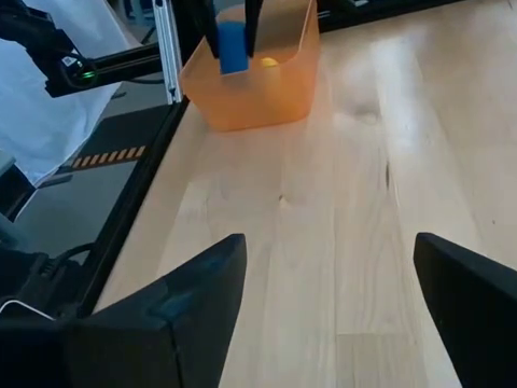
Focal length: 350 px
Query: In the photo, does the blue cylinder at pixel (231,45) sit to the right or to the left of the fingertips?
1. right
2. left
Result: 2
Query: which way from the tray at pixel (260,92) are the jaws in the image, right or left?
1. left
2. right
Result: 2
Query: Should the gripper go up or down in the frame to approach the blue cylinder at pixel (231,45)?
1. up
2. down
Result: 1
